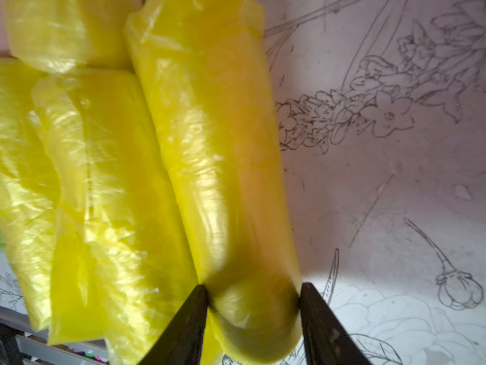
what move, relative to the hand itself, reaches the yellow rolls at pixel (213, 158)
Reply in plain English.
To get to the yellow rolls at pixel (213, 158): 0.6 inches to the left, 2.4 inches up and 0.3 inches forward.
